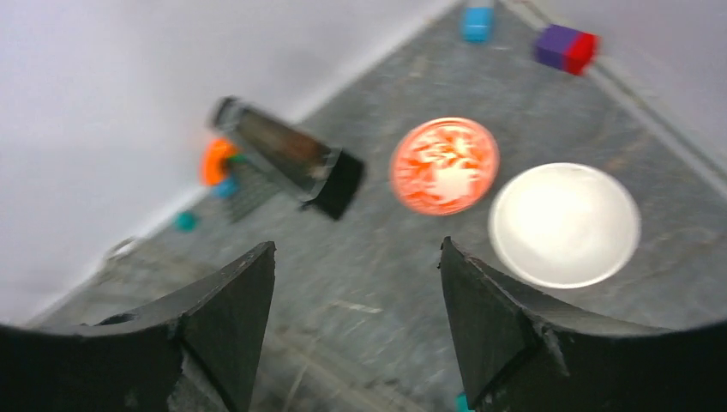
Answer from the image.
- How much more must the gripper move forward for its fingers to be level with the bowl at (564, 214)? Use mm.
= 142
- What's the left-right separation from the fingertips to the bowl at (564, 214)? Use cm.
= right 20
